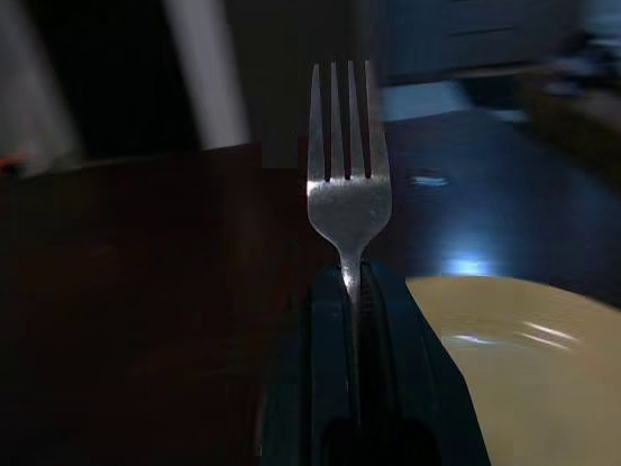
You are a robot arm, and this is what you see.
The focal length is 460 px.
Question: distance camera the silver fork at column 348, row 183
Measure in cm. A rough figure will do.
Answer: About 12 centimeters.

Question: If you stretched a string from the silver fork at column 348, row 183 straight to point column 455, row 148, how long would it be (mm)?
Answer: That's roughly 413 millimeters.

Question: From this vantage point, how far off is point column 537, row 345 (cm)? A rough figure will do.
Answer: The depth is 24 centimeters.

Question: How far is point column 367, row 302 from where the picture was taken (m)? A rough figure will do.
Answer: Its depth is about 0.09 meters.

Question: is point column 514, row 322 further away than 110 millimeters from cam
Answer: Yep

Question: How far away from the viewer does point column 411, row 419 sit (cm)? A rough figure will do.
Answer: Close to 7 centimeters.

